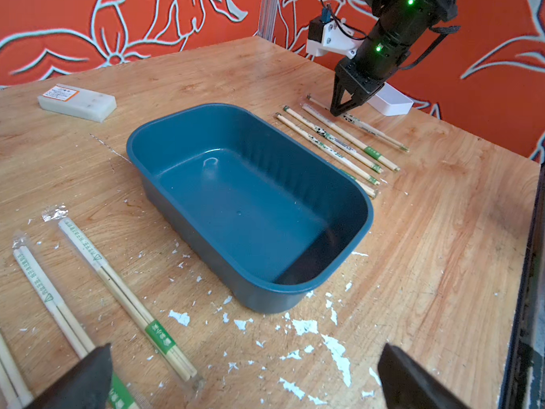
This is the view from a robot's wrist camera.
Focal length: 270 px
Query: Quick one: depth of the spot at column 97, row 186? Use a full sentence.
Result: The z-distance from the camera to the spot at column 97, row 186 is 29.5 centimeters.
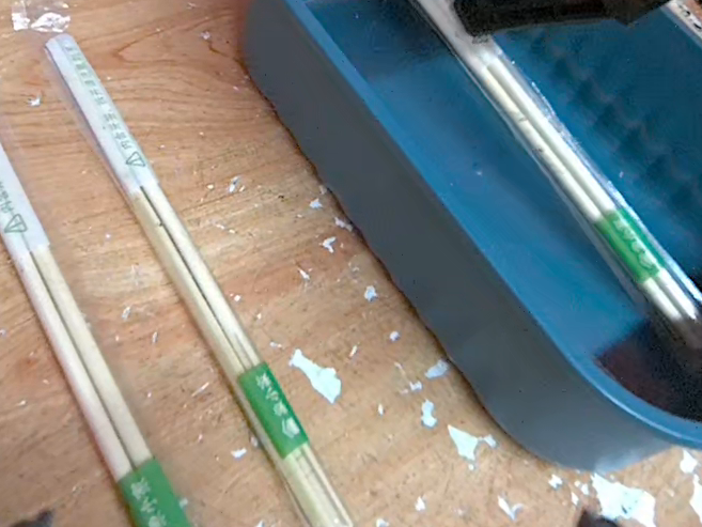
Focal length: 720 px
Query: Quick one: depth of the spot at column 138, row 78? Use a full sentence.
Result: The z-distance from the camera to the spot at column 138, row 78 is 27.8 centimeters.
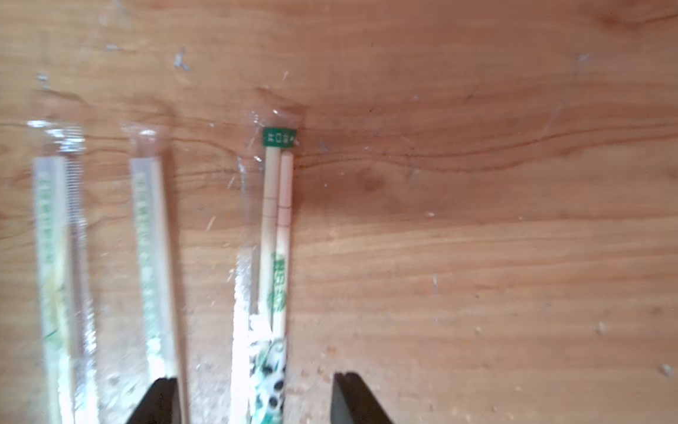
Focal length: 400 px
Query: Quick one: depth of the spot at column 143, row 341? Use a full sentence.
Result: The z-distance from the camera to the spot at column 143, row 341 is 14.7 centimeters.
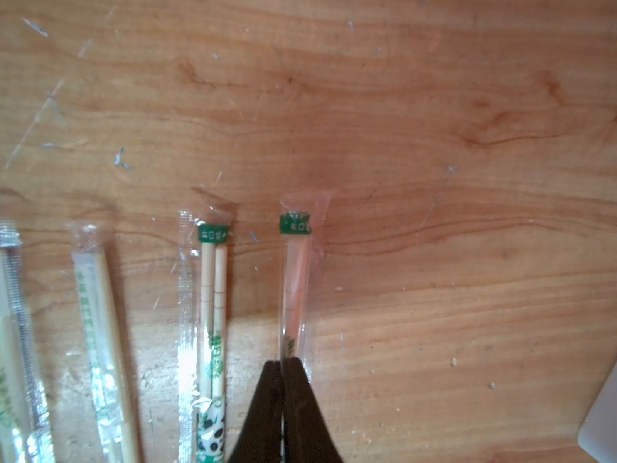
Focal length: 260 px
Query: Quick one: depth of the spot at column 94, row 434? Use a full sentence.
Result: The z-distance from the camera to the spot at column 94, row 434 is 10.8 centimeters.
